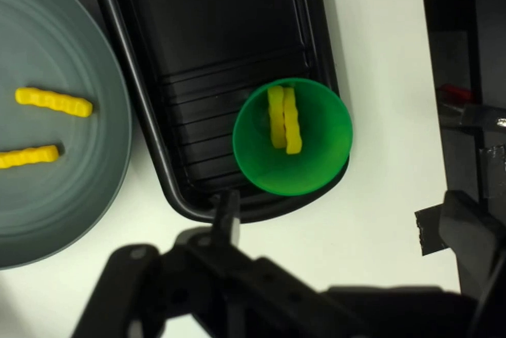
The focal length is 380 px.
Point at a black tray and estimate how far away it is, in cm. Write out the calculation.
Location: (218, 30)
Endpoints: (133, 101), (333, 66)
Apparent span = √((333 − 133)² + (101 − 66)²) = 203 px
Real span ≈ 15.4 cm
Depth = focal length × real span / apparent span = 380 × 15.4 / 203 = 28.8 cm
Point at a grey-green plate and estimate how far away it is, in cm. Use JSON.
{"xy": [19, 35], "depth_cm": 28.7}
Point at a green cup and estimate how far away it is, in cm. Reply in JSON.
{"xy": [288, 175], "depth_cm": 27.1}
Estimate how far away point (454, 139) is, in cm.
34.6
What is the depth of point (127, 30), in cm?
27.2
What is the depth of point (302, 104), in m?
0.303
